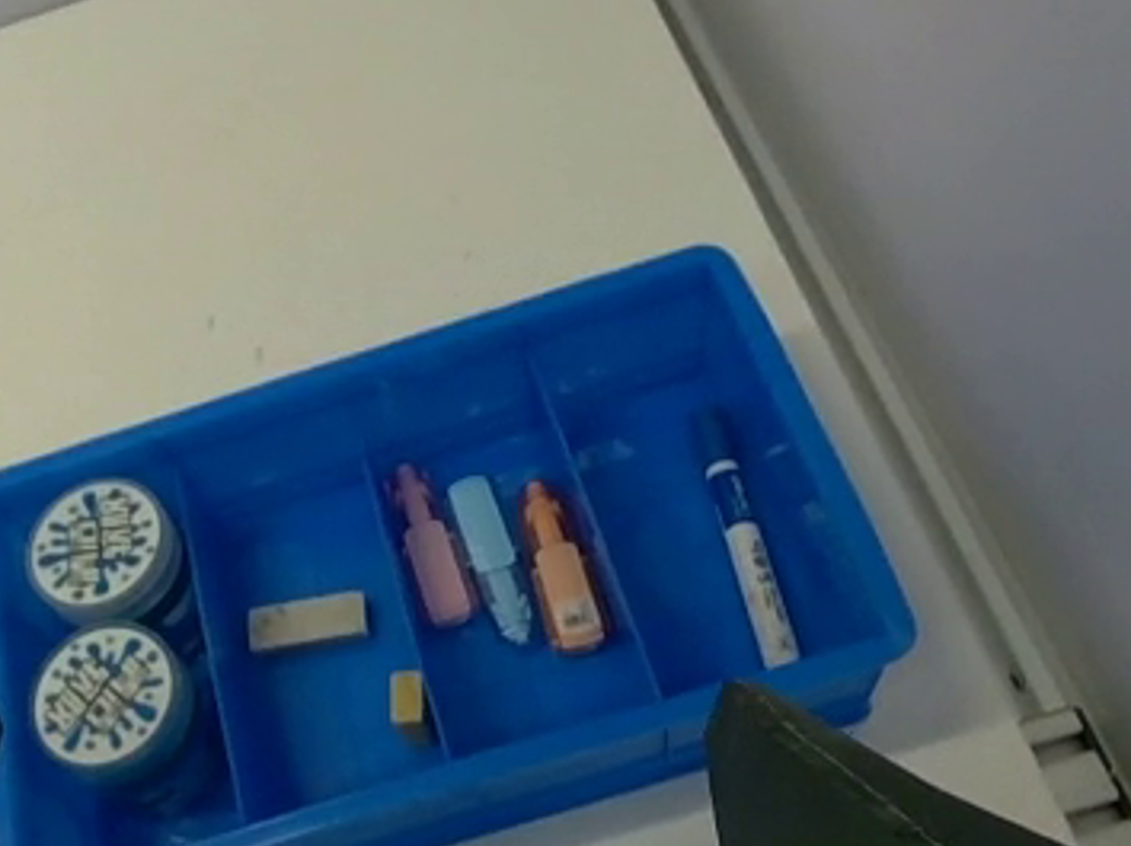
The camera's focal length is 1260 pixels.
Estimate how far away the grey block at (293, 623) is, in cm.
57.0
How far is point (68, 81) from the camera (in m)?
0.78
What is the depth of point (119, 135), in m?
0.75
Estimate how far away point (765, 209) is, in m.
0.66
